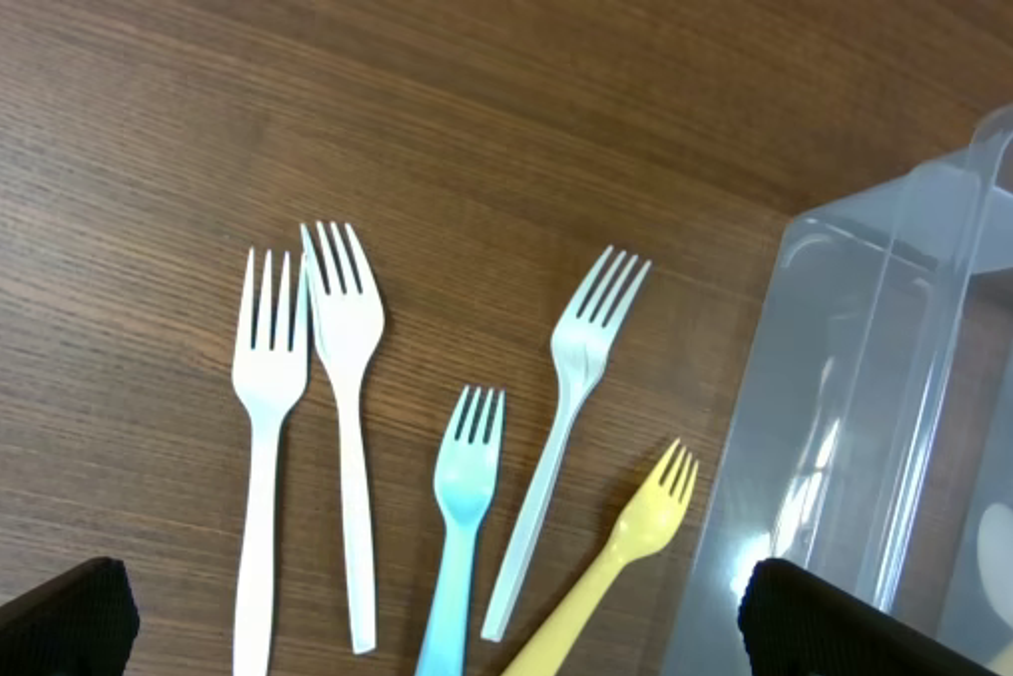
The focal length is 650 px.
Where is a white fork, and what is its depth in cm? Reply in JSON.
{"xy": [272, 351], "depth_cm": 24.2}
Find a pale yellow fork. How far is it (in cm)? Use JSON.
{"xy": [653, 515], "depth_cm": 27.2}
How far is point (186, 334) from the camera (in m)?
0.24
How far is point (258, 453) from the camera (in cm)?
24.1
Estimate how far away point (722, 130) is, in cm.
29.5
